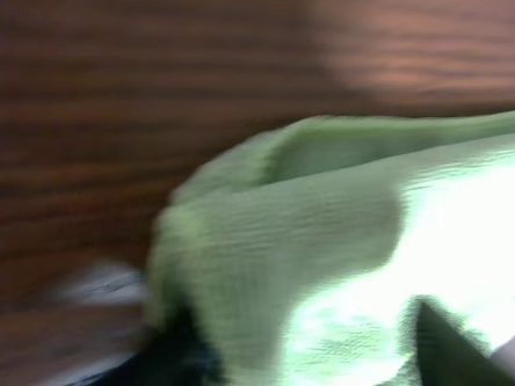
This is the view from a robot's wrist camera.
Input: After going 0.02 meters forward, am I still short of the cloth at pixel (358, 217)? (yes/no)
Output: no
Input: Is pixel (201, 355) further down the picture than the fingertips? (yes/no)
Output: yes
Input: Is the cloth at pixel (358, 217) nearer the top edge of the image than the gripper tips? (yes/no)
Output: yes
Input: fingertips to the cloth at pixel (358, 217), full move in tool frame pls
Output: right 0.013 meters, up 0.022 meters, forward 0.010 meters
